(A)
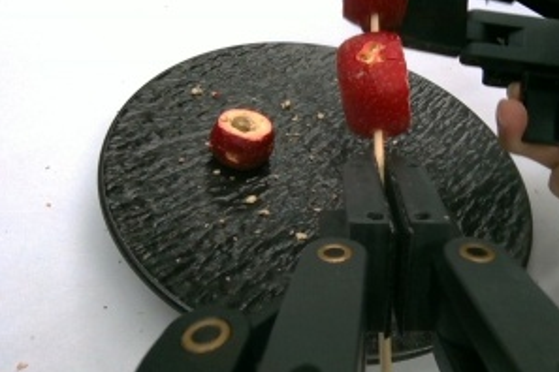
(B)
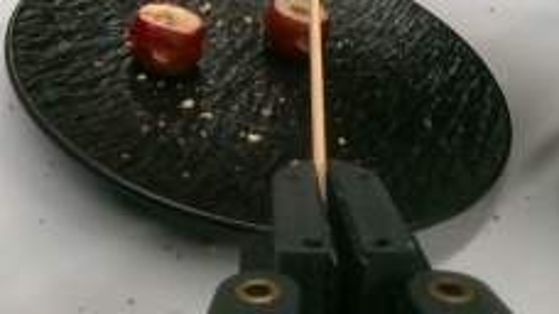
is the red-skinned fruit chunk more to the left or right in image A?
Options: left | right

right

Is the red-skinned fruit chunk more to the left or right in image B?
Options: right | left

left

